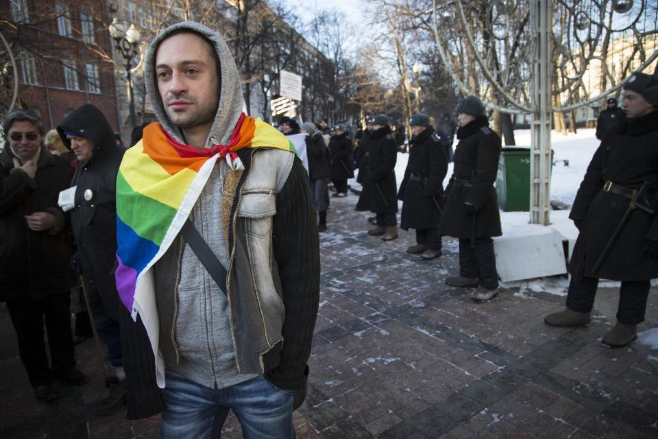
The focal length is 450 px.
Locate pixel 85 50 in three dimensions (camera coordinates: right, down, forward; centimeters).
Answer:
(-1594, -1105, 2966)

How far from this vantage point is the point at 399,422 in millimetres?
2801

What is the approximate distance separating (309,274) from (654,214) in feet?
9.87

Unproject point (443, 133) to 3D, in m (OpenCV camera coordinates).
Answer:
(4.49, -3.39, 17.84)

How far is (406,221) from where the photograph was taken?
21.2 ft

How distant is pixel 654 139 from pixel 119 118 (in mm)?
33840

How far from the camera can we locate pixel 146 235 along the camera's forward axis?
1507 millimetres

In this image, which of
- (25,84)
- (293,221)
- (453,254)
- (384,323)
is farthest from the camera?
(25,84)

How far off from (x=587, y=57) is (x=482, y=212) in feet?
8.29

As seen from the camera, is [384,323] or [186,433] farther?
[384,323]

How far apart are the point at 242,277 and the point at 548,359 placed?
9.52 ft

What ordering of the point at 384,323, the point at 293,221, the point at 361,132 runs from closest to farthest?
1. the point at 293,221
2. the point at 384,323
3. the point at 361,132

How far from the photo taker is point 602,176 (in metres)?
3.67

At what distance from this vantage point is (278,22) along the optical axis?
2722 cm

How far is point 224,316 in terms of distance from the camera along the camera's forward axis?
1.52 m

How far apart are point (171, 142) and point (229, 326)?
665 mm

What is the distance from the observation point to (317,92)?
37688mm

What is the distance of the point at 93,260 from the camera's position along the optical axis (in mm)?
2875

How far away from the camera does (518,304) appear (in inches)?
179

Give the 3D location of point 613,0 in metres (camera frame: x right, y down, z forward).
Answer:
(3.18, -2.45, 5.08)

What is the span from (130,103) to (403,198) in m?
8.59

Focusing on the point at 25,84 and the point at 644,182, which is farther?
the point at 25,84
